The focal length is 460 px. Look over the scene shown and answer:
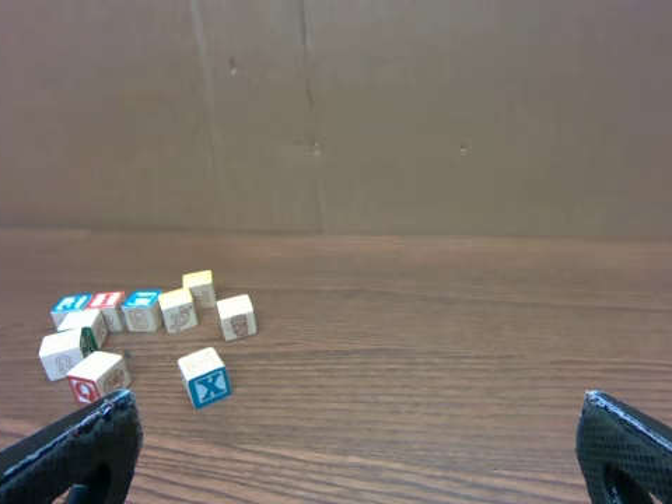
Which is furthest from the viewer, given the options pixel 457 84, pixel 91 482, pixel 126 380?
pixel 457 84

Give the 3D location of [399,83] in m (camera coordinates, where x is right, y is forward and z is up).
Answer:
(0.079, 0.555, 0.208)

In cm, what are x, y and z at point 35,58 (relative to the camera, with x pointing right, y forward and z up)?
(-42.6, 65.7, 27.6)

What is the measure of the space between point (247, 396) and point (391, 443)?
0.406ft

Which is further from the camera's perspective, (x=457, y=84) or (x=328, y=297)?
(x=457, y=84)

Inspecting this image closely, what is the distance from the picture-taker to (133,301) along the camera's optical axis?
46.2 cm

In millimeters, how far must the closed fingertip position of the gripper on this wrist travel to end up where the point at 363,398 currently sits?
274

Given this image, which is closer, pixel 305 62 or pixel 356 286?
pixel 356 286

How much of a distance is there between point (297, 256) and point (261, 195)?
12.4 centimetres

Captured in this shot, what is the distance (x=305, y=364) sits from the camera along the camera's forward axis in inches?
15.73

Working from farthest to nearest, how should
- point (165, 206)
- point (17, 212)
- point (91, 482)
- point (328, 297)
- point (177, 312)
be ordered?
point (17, 212), point (165, 206), point (328, 297), point (177, 312), point (91, 482)

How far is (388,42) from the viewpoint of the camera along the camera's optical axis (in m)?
0.54

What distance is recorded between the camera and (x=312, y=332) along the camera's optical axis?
1.452ft

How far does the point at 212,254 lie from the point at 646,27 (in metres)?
0.58

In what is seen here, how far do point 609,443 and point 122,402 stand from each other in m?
0.09

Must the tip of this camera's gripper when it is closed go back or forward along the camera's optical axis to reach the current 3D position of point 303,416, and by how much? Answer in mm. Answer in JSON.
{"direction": "forward", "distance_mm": 250}

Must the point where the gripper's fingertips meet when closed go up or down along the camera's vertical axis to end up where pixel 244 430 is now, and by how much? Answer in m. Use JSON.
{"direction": "down", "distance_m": 0.097}

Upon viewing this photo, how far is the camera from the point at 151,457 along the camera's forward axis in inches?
12.71

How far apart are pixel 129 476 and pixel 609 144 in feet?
1.96

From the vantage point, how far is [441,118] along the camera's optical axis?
56.1 centimetres

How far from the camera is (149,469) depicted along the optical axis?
0.31 m

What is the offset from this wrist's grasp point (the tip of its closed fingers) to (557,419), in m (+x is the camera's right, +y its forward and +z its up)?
(0.157, 0.226, -0.087)

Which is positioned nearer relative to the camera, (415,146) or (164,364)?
(164,364)

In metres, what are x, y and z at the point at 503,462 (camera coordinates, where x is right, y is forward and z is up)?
(0.110, 0.293, -0.139)

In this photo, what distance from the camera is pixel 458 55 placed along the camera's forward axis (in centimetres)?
52.7

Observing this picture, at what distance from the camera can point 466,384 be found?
361mm

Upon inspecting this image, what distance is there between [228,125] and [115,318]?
0.990 feet
